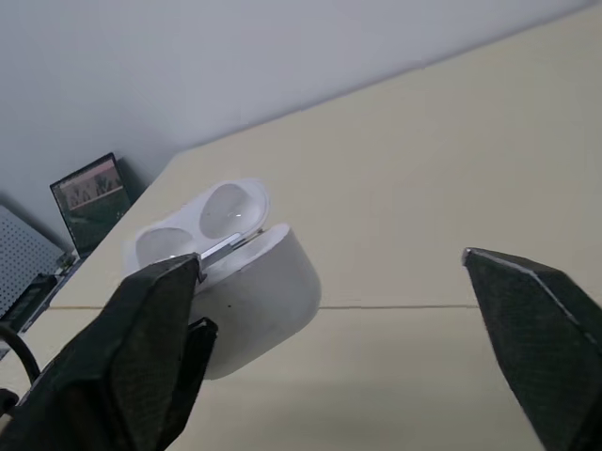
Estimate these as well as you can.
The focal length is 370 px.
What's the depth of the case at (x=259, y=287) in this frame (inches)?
Roughly 4.0 inches.
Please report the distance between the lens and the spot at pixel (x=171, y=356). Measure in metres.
Close to 0.076 metres.
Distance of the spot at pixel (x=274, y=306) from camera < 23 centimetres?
yep
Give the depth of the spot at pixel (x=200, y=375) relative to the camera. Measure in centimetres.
Its depth is about 9.0 centimetres.
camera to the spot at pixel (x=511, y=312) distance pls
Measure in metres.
Approximately 0.080 metres.
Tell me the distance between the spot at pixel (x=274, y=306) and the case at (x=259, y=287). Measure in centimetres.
Estimated: 0.7 centimetres.
